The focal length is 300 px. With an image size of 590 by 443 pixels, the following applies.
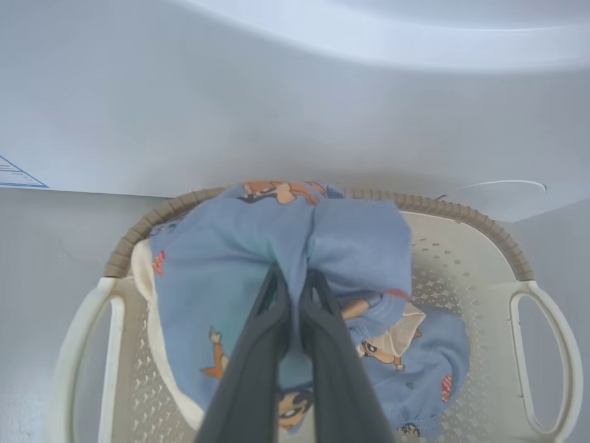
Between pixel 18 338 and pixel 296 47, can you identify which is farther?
pixel 18 338

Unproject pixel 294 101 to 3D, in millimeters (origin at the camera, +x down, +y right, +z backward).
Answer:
(-57, 0, -144)

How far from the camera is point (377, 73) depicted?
12.9cm

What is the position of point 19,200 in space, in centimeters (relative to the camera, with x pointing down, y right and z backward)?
(-2.0, -26.9, -29.5)

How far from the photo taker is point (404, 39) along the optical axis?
0.397ft

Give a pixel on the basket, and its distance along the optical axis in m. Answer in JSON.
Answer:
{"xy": [463, 213], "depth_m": 0.215}

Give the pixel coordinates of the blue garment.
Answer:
(218, 258)

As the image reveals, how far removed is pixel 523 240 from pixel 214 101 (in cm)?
40.9

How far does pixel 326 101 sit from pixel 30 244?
31.2 centimetres

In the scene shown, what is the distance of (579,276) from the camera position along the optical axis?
0.373 meters

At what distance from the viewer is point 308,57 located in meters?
0.122

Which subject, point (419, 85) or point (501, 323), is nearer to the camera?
point (419, 85)

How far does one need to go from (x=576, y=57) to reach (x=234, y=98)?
0.151 metres

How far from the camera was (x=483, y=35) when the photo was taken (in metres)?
0.119

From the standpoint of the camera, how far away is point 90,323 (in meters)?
0.152

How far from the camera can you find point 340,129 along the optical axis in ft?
0.548

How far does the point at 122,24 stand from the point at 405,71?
4.37 inches

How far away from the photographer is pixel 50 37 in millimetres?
106
